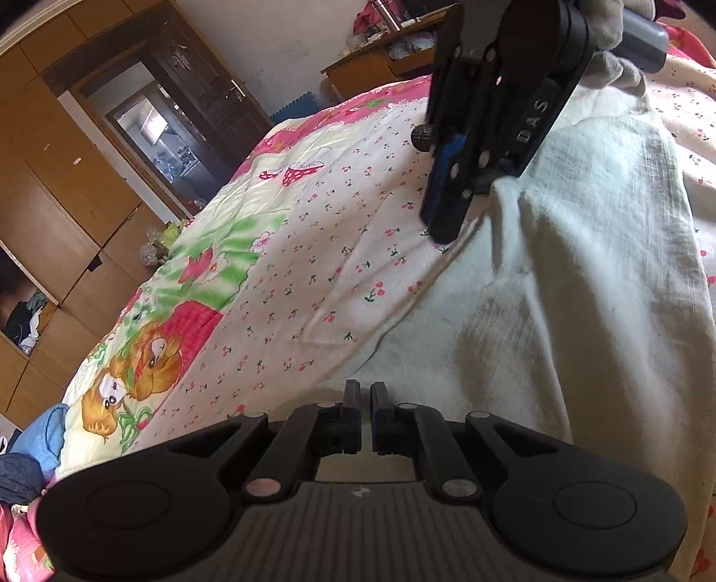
So how far away from us is the bed at pixel (313, 251) in this picture? Measure in centimetres. Use a full sentence.
The bed at pixel (313, 251) appears at a camera distance of 36.6 cm.
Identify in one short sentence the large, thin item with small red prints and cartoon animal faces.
It is a printed bedsheet.
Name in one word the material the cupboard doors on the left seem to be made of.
Wood
Which one is farther, camera-wise: the surface at (493, 465) or the surface at (98, 317)? Use a full sentence.
From the camera's viewpoint, the farther of the surface at (493, 465) and the surface at (98, 317) is the surface at (98, 317).
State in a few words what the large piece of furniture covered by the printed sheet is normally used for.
Sleeping or resting
